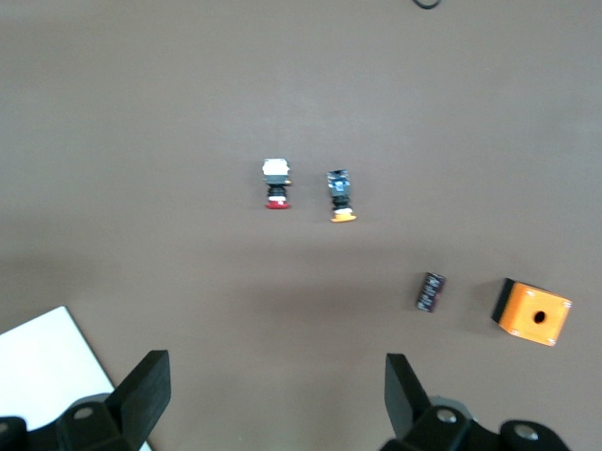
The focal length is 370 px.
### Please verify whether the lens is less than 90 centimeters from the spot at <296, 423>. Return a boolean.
True

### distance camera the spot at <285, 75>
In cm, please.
59.0 centimeters from the camera.

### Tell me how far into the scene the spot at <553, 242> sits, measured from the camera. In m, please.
0.608 meters, roughly.

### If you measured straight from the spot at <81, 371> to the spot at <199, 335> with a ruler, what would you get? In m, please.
~0.198 meters

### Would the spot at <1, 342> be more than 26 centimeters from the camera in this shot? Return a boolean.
True

